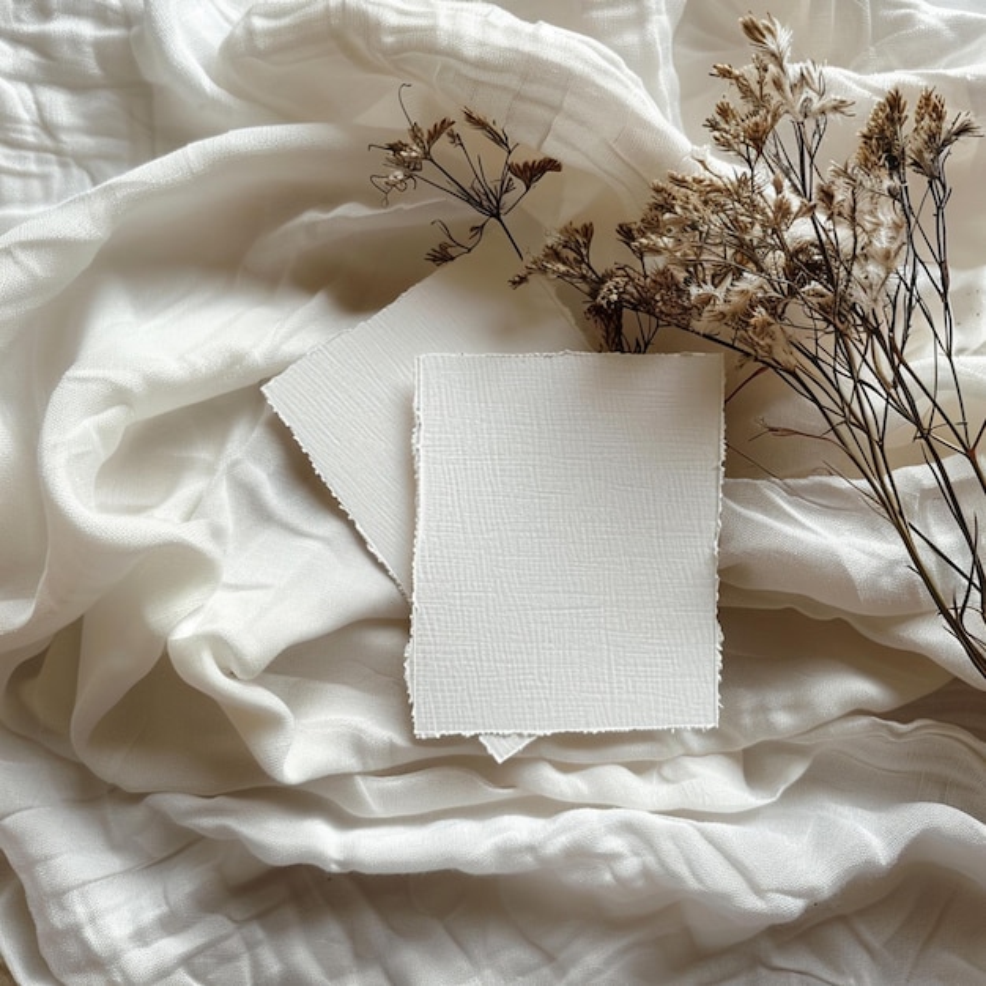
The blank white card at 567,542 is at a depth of 61.8 cm.
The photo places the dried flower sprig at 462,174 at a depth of 63.1 cm.
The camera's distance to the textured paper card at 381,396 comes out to 62.7 cm.
